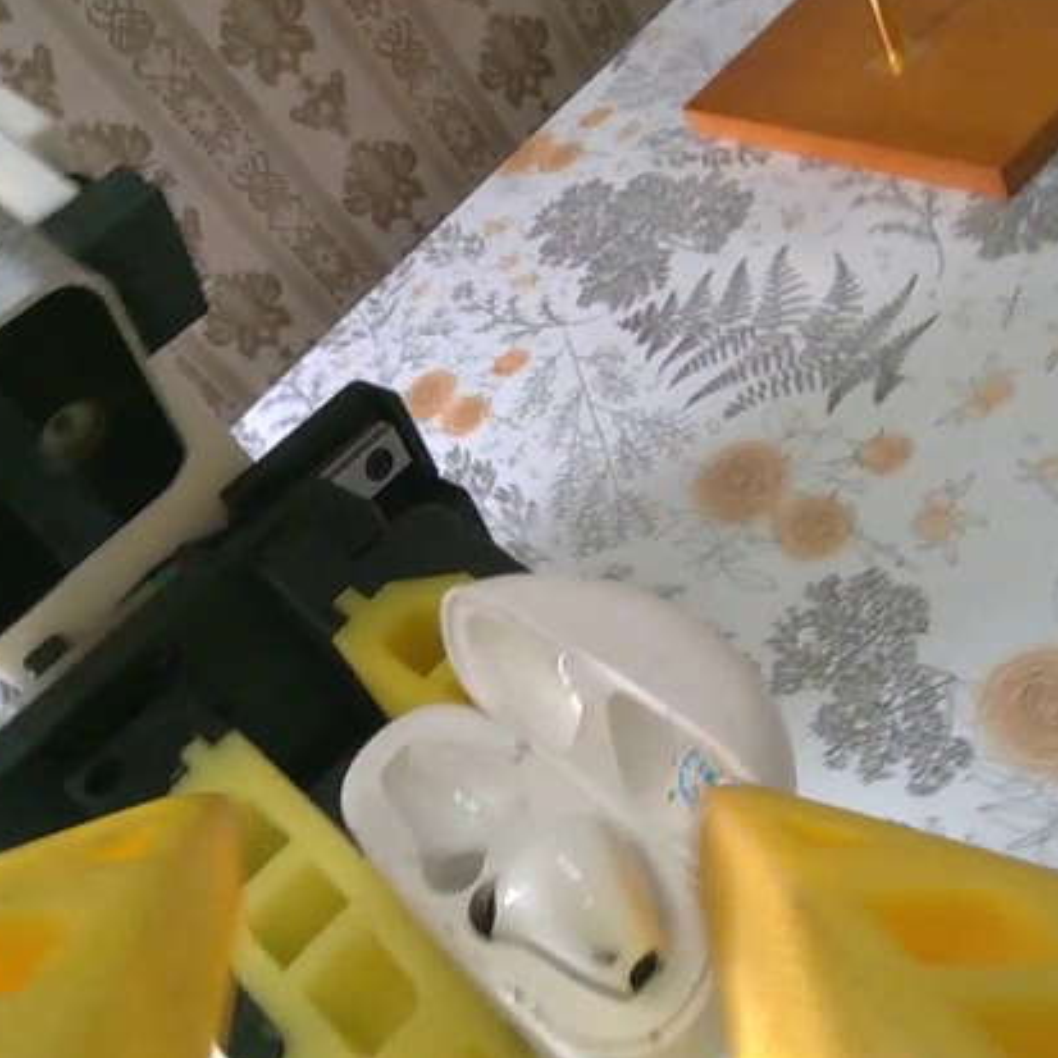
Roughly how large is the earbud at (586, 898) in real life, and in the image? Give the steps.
Actual span ≈ 1.7 cm
Edge pixels: (510, 863), (665, 936)
Span in the image = √((665 - 510)² + (936 - 863)²) = 171 px
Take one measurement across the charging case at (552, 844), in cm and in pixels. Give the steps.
Actual span ≈ 4.2 cm
Edge pixels: (509, 1015), (619, 585)
Span in the image = √((619 - 509)² + (1015 - 585)²) = 444 px
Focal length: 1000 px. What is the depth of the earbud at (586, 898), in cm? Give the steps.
Distance from the camera = focal length · actual span / span in the image = 1000 · 1.7 / 171 = 9.9 cm
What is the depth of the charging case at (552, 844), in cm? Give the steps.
Distance from the camera = focal length · actual span / span in the image = 1000 · 4.2 / 444 = 9.5 cm
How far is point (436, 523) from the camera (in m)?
0.146
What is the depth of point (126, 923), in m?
0.067
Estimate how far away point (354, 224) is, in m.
0.757
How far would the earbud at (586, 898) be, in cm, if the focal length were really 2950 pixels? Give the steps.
Distance from the camera = focal length · actual span / span in the image = 2950 · 1.7 / 171 = 29.3 cm
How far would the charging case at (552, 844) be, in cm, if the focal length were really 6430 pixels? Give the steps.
Distance from the camera = focal length · actual span / span in the image = 6430 · 4.2 / 444 = 60.8 cm
